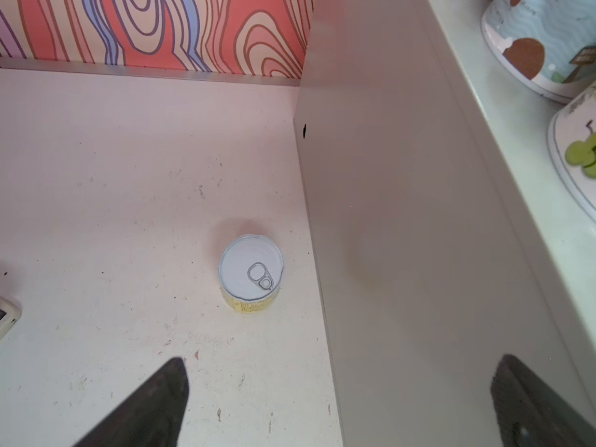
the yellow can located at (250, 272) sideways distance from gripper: Left by 97mm
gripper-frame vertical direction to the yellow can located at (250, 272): Down
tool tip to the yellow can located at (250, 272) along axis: 233mm
